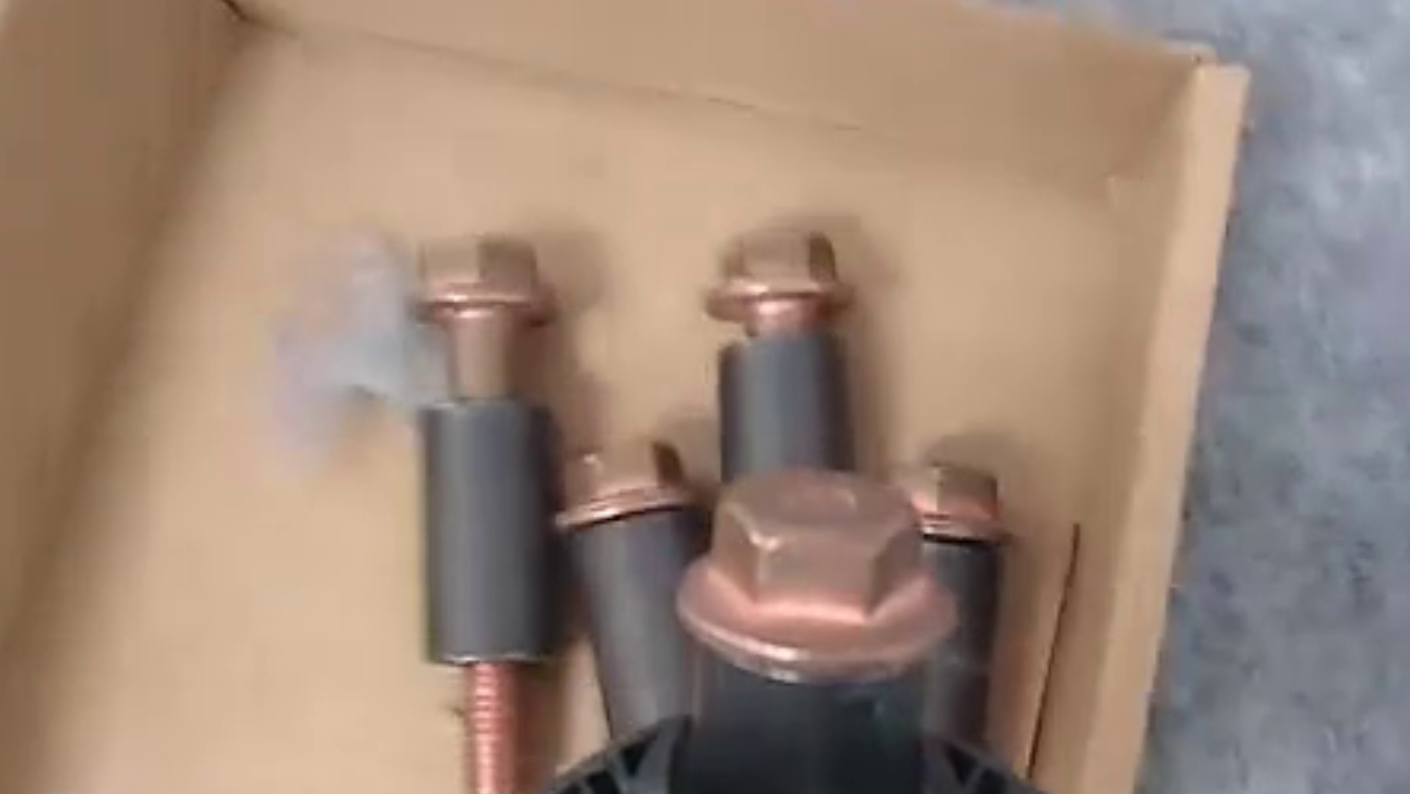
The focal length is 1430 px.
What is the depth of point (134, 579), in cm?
23.3
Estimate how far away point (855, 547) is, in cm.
11.0
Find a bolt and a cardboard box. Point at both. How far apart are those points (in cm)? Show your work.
Bolt: pixel (779, 274), depth ≈ 22.1 cm
Cardboard box: pixel (144, 687), depth ≈ 23.0 cm
Gap in the image plane ≈ 12.1 cm
Depth gap = 23.0 - 22.1 = 0.9 cm
Straight-line distance = √(gap in the image plane² + depth gap²) = √(12.1² + 0.9²) = 12.1 cm
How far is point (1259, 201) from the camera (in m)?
0.226
